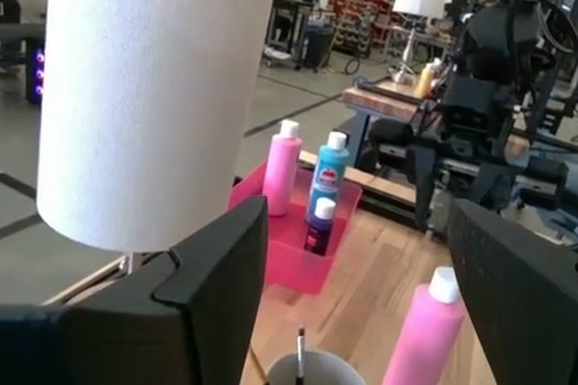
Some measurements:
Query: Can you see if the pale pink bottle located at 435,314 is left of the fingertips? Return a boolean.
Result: False
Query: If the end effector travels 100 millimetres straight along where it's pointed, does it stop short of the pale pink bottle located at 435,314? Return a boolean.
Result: True
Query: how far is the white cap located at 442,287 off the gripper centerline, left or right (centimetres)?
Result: right by 9.9
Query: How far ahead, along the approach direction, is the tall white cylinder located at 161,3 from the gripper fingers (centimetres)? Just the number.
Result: 18.8
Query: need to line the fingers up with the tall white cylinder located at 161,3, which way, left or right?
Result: left
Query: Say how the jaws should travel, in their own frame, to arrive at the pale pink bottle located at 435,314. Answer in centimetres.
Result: right by 9.2, down by 21.6, forward by 22.1
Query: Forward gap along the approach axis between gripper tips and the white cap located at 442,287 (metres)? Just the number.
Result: 0.230
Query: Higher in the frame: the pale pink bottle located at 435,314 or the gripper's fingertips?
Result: The gripper's fingertips
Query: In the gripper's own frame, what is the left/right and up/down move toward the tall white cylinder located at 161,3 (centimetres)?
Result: left by 10.9, up by 4.8
